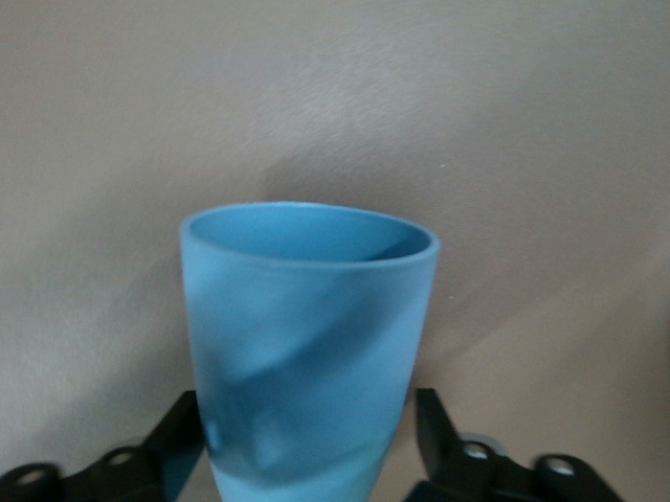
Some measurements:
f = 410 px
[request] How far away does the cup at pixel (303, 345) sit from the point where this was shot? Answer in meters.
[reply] 0.109 meters
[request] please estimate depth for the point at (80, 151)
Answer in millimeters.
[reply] 152 millimeters
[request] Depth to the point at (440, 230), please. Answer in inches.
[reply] 6.8 inches
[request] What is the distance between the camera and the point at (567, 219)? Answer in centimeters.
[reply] 17.7 centimeters
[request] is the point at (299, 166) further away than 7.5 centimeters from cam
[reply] yes
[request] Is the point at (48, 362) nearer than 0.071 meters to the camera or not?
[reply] no
